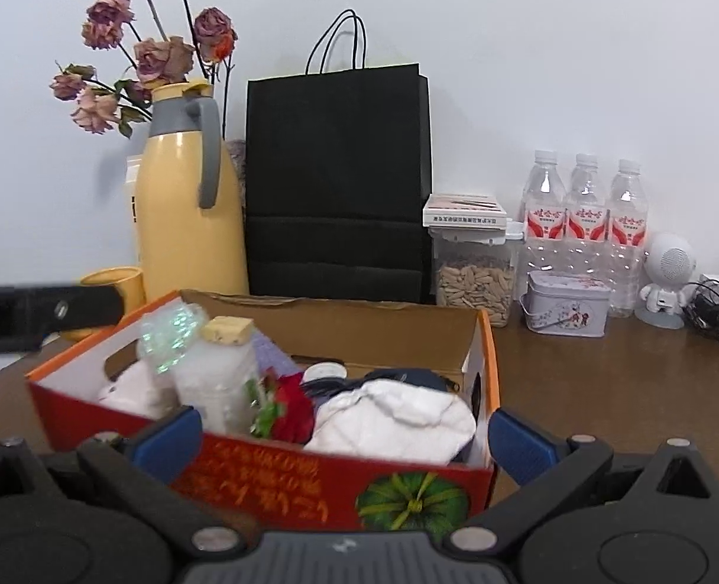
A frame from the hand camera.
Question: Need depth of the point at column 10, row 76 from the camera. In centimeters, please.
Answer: approx. 81.5 centimeters

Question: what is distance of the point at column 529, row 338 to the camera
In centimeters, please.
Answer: approx. 51.0 centimeters

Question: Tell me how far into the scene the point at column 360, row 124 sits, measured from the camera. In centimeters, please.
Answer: approx. 53.9 centimeters

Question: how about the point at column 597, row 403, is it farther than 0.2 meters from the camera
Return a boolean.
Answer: true

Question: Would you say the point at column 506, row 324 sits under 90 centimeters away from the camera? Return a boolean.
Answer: true

